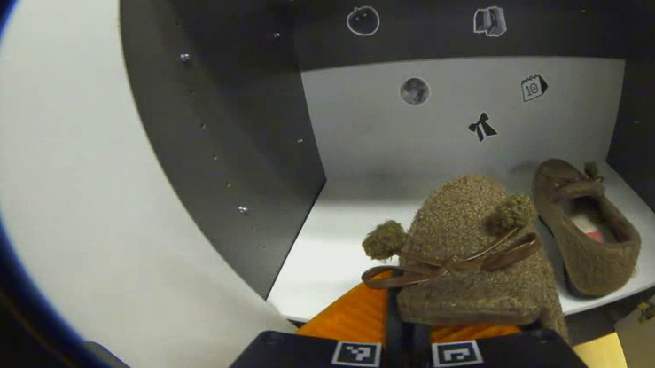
(1) Which is nearer in depth, the surface at (250, 211) or the surface at (320, 203)?
Solution: the surface at (250, 211)
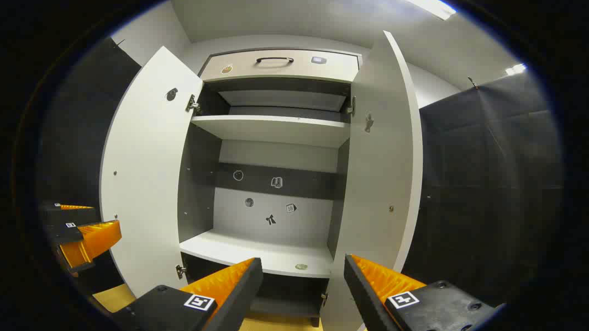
(2) Which is nearer in depth, the surface at (303, 102) or the surface at (360, 116)?
Solution: the surface at (360, 116)
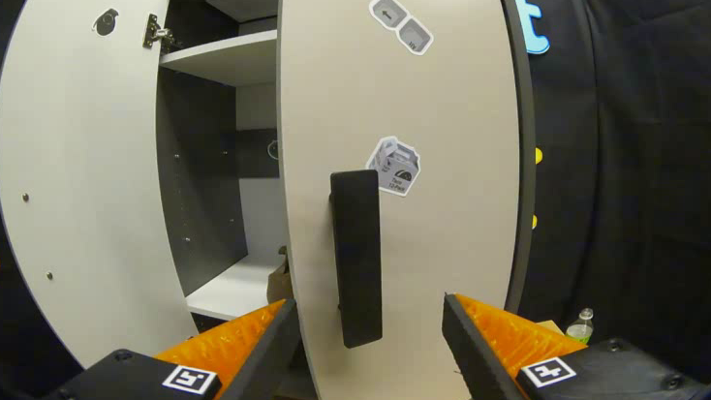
(3) Which is nearer in depth, the surface at (521, 208) or the surface at (436, 101)?
Solution: the surface at (436, 101)
